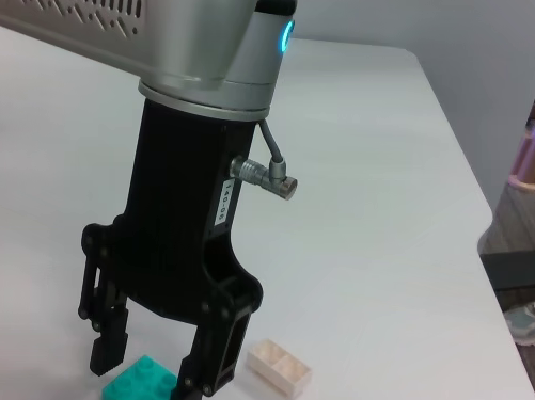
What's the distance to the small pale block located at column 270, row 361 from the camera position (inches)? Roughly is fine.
13 inches
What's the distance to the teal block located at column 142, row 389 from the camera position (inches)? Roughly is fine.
13 inches
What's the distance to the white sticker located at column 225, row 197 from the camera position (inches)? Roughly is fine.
10 inches
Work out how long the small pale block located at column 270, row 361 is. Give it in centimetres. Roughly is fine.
3 centimetres
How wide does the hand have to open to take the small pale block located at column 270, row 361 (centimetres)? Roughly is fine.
2 centimetres
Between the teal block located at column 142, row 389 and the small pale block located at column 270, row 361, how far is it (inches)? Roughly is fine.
3 inches
